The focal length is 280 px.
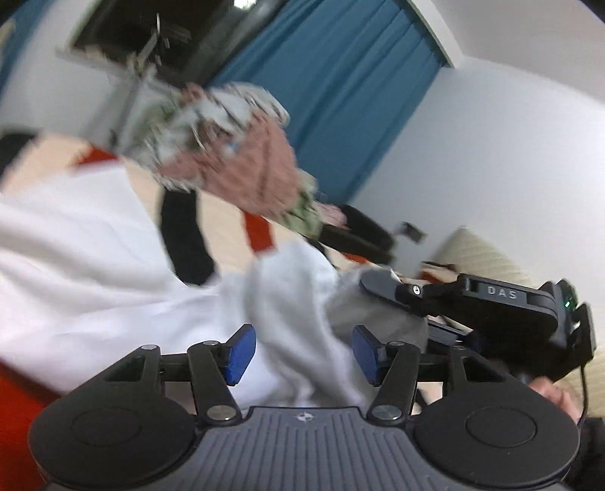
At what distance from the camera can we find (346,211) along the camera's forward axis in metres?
2.169

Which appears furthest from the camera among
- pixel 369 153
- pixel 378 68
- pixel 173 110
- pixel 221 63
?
pixel 369 153

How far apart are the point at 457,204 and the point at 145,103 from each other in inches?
78.11

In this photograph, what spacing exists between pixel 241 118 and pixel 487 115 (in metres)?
1.775

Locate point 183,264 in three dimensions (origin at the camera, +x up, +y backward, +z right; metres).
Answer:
(0.000, -0.351, -0.164)

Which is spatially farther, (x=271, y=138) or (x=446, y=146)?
(x=446, y=146)

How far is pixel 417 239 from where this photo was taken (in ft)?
5.977

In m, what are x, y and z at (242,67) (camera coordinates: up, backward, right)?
(1.145, -1.306, -0.372)

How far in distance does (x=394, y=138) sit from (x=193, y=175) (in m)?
1.773

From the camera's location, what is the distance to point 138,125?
115.6 cm

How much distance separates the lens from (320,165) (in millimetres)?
1989

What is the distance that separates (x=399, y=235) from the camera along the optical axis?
76.45 inches

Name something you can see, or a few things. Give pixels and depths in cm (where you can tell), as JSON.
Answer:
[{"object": "garment", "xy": [95, 264]}, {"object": "curtain", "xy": [340, 94], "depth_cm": 170.9}]

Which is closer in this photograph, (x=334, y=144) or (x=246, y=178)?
(x=246, y=178)

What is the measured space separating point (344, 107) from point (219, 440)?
211.3 cm

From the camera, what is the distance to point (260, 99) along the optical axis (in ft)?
4.041

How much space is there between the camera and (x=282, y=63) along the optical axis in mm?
1400

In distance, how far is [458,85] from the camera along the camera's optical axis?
1.778 meters
